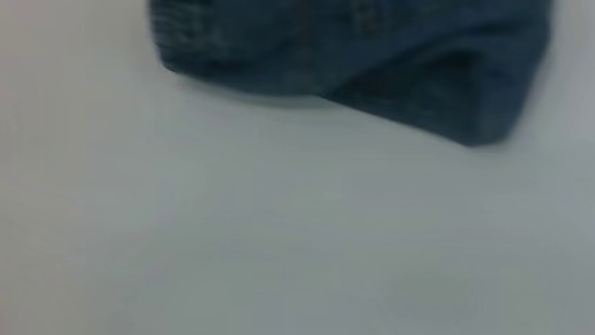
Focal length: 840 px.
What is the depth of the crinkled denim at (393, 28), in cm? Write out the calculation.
Actual size: about 28.2 cm
Opposite edges: (152, 28), (549, 28)
Size in the image = 549 - 152 = 397 px
Depth = focal length * actual size / size in the image = 840 * 28.2 / 397 = 59.7 cm
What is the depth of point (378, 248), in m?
0.56
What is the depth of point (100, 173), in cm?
63.5
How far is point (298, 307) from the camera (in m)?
0.55
